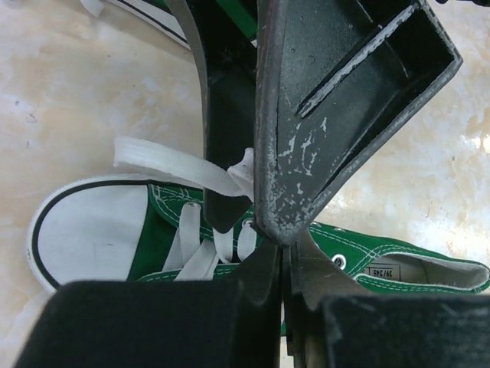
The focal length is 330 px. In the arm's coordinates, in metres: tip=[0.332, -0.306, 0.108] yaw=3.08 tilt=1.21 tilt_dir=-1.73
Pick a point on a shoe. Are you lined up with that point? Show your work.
Shoe: at (119, 229)
Going straight down, the gripper lands at: (255, 252)
Offset right in the image ≈ -0.079 m
Offset up in the image ≈ 0.003 m
Image right, in the arm's axes = (cos(yaw), sin(yaw)) = (cos(3.08), sin(3.08)) = (-0.998, 0.062)
Image up, in the arm's axes = (-sin(yaw), cos(yaw)) = (-0.062, -0.998)
Move = offset right * image right + offset up * image up = -0.079 * (-0.998, 0.062) + 0.003 * (-0.062, -0.998) = (0.079, -0.008) m
New position = tip + move = (0.332, -0.306) + (0.079, -0.008) = (0.411, -0.314) m
Length of the move = sqrt(0.079^2 + (-0.008)^2) = 0.079 m
Lined up (within 0.02 m)? 0.079 >= 0.02, so no
